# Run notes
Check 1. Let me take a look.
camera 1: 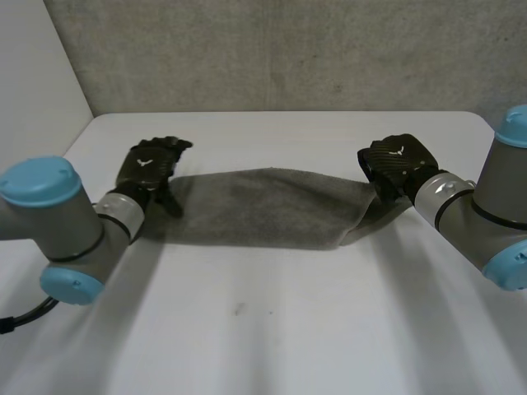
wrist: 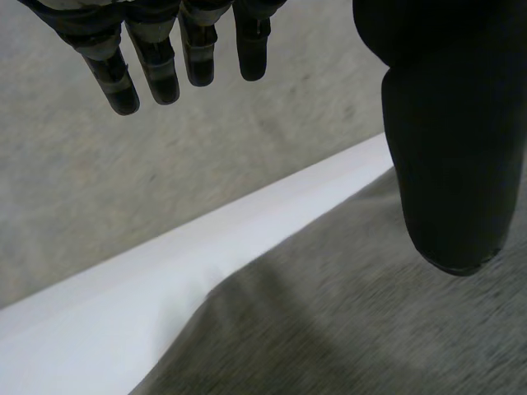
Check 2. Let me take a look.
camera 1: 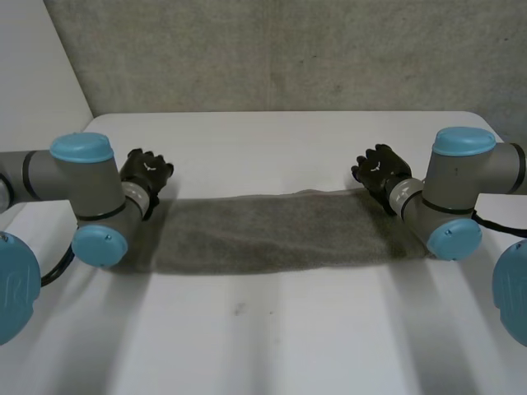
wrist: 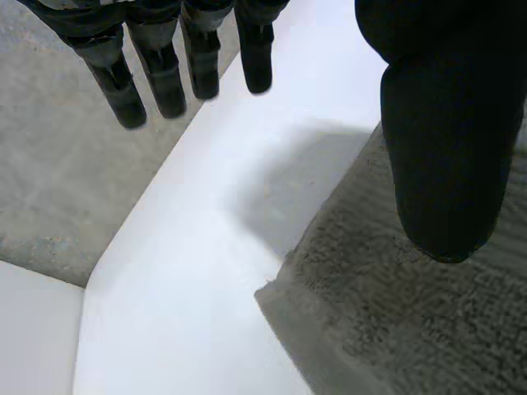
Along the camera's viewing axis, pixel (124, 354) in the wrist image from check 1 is 248 mm out.
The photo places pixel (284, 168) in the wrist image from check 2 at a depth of 229 mm.
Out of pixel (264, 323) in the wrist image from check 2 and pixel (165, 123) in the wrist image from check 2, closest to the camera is pixel (264, 323) in the wrist image from check 2.
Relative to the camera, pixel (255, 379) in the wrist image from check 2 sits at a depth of 151 mm.
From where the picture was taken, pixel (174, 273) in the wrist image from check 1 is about 376 mm away.
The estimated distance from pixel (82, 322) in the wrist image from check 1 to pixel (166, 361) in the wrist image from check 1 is 175 mm.
